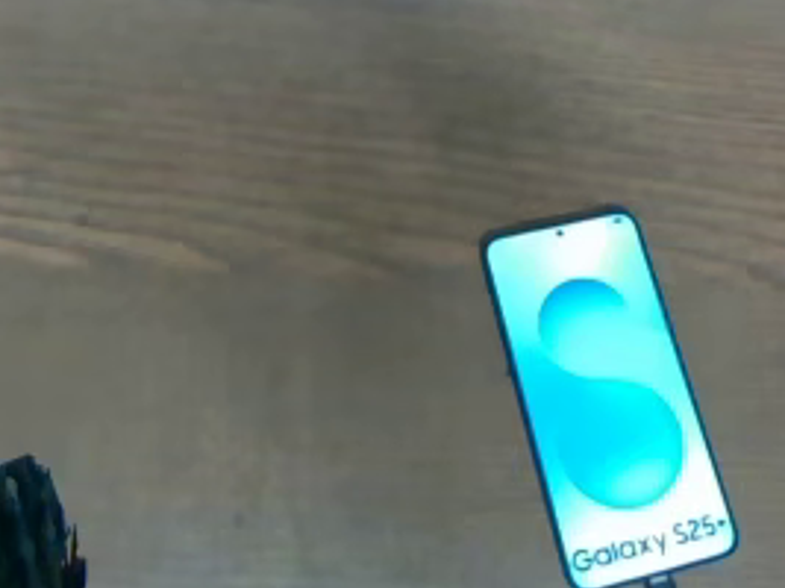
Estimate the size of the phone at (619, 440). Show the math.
Physical size ≈ 16.1 cm
Edges: (558, 218), (657, 575)
Apparent size = sqrt((657 - 558)^2 + (575 - 218)^2) = 370 px
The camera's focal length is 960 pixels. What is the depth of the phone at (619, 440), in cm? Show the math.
Distance = focal length * physical size / apparent size = 960 * 16.1 / 370 = 41.8 cm
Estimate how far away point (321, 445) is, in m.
0.41
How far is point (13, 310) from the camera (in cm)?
41.3
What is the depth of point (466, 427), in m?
0.41
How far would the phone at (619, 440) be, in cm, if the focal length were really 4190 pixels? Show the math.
Distance = focal length * physical size / apparent size = 4190 * 16.1 / 370 = 182.3 cm
